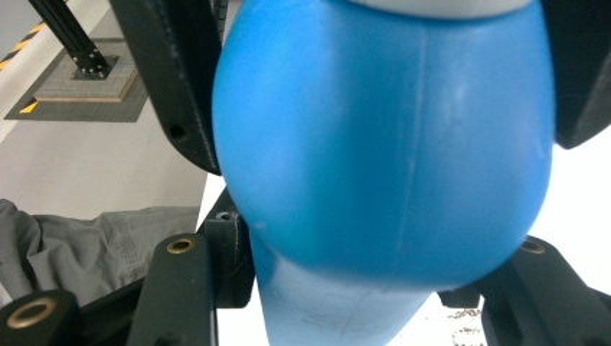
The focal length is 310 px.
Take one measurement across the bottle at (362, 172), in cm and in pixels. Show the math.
Actual size ≈ 5.8 cm
Edge pixels: (222, 172), (548, 172)
Apparent size = 548 − 222 = 326 px
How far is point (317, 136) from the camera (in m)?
0.048
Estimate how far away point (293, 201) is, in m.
0.053
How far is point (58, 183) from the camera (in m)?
1.162
